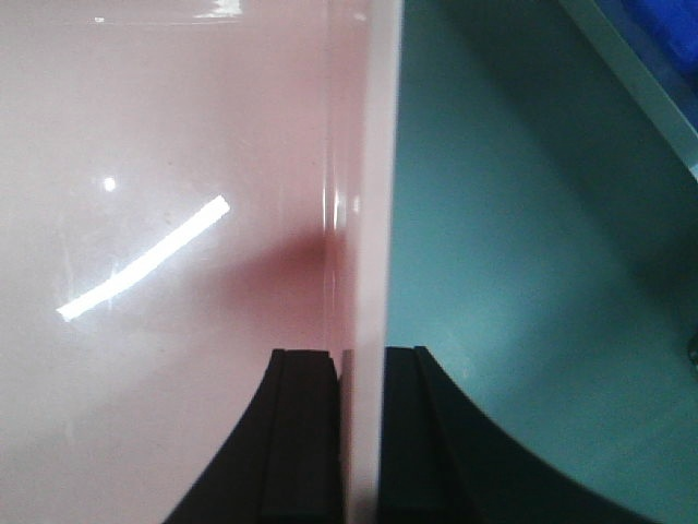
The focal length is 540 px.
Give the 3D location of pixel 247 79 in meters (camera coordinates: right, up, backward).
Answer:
(-0.035, 0.058, -0.191)

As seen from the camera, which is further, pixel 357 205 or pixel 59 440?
pixel 59 440

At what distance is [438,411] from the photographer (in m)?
0.088

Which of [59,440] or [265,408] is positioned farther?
[59,440]

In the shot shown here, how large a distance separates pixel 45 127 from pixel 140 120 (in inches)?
1.23

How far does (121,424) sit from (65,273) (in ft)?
0.178

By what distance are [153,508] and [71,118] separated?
13.5 centimetres

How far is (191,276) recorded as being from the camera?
0.190 metres

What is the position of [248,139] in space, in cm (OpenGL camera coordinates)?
(-3.5, 3.7, -19.2)

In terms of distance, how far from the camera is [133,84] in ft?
0.615

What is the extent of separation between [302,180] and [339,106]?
0.110 feet

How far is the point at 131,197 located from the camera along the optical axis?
187 mm

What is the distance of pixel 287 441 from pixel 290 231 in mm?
119

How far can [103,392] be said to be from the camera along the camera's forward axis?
18.4 centimetres

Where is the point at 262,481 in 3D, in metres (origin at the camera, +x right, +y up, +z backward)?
(-0.011, -0.032, -0.074)

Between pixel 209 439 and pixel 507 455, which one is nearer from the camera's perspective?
pixel 507 455

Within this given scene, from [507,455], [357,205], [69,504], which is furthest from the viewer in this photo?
[69,504]

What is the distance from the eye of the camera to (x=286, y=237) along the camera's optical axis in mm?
196

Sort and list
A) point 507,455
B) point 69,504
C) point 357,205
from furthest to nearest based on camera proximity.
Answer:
point 69,504 → point 357,205 → point 507,455

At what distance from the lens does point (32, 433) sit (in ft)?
0.596

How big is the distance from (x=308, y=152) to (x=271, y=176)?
1.6 cm

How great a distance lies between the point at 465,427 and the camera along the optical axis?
8.4 centimetres

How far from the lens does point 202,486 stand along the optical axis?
7.4 cm
